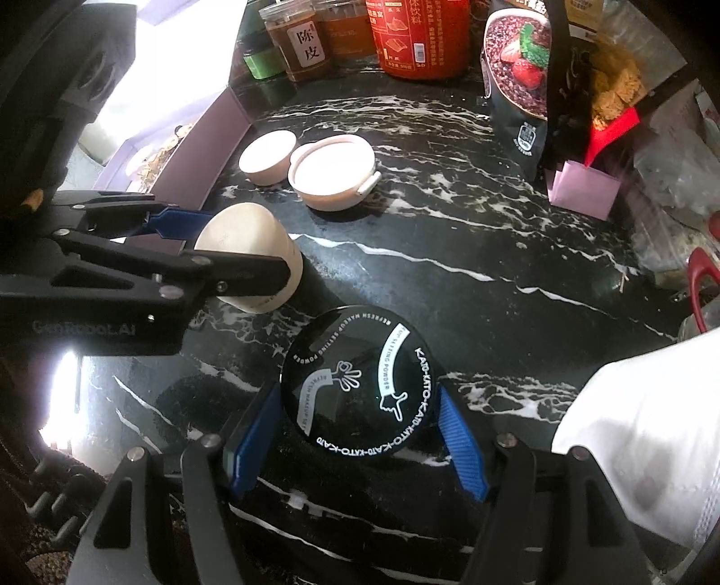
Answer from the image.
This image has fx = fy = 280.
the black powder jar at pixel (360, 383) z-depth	0.110 m
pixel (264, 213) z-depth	0.126 m
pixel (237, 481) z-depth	0.062 m
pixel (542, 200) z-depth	0.149 m
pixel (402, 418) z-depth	0.103 m
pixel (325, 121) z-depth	0.211 m
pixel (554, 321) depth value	0.128 m
